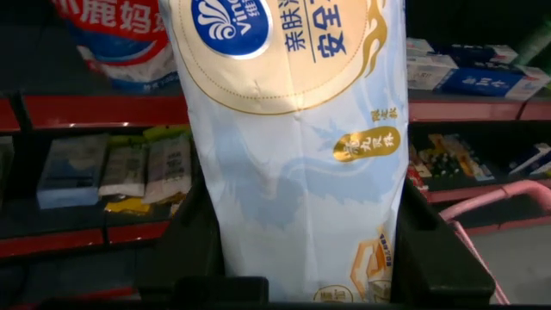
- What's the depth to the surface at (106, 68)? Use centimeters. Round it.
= 33
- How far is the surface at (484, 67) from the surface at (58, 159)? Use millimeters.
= 935
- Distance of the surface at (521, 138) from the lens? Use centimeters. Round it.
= 96
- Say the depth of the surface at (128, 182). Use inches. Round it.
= 27
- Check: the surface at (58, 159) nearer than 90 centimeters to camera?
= Yep
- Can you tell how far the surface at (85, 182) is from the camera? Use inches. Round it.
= 26
